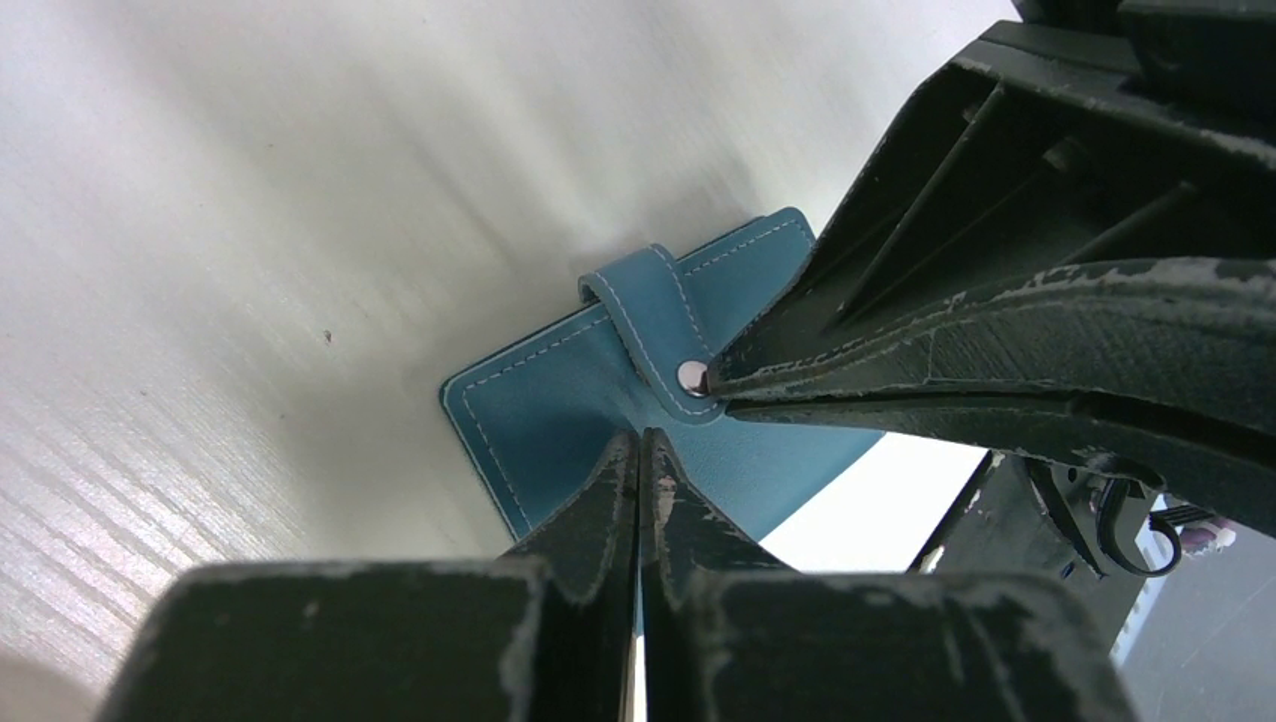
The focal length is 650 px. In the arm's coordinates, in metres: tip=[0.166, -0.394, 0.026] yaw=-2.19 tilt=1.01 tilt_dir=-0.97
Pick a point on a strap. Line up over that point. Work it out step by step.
Strap: pixel (635, 285)
Going straight down, the gripper lands at: (606, 438)
Offset right in the picture: about 0.001 m
Offset up in the picture: about 0.036 m
Picture right, in the arm's axes = (cos(yaw), sin(yaw)) = (cos(-2.19), sin(-2.19)) = (-0.580, -0.814)
Picture up, in the arm's axes = (-sin(yaw), cos(yaw)) = (0.814, -0.580)
Move = offset right * picture right + offset up * picture up = 0.001 * (-0.580, -0.814) + 0.036 * (0.814, -0.580) = (0.029, -0.022) m
New position = tip + move = (0.166, -0.394) + (0.029, -0.022) = (0.195, -0.416) m
Distance to move = sqrt(0.029^2 + (-0.022)^2) = 0.036 m
Lined up before moving (within 0.02 m)? 0.036 >= 0.02, so no
